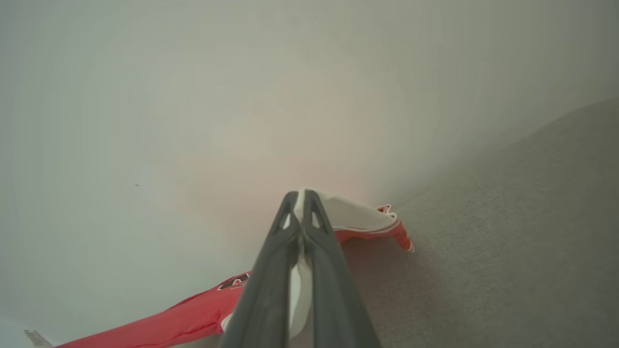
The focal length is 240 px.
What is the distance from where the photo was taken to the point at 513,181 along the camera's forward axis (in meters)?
0.24

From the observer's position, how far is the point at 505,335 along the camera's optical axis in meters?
0.15

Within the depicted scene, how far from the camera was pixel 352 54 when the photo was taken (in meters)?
0.33

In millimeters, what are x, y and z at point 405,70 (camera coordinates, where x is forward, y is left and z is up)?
(341, -138, 178)

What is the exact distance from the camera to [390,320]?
0.21 metres

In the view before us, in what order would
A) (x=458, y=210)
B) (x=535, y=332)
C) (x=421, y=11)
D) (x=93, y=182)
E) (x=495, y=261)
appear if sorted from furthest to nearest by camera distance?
(x=93, y=182), (x=421, y=11), (x=458, y=210), (x=495, y=261), (x=535, y=332)

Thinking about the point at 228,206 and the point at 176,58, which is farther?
the point at 228,206

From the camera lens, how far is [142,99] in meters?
0.37

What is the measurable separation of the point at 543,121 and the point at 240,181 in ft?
1.70

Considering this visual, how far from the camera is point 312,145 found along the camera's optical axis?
40.0 cm

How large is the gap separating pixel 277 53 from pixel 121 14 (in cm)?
23.1

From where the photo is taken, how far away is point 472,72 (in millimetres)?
338

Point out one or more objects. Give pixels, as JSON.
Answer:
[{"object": "white sleeve", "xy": [353, 214]}]

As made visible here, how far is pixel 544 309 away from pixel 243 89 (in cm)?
41.0

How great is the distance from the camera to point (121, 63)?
0.35 meters

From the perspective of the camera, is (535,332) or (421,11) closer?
(535,332)

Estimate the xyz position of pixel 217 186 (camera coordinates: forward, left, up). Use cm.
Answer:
(44.2, 17.5, 1.2)

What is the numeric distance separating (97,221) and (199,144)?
31.5 cm
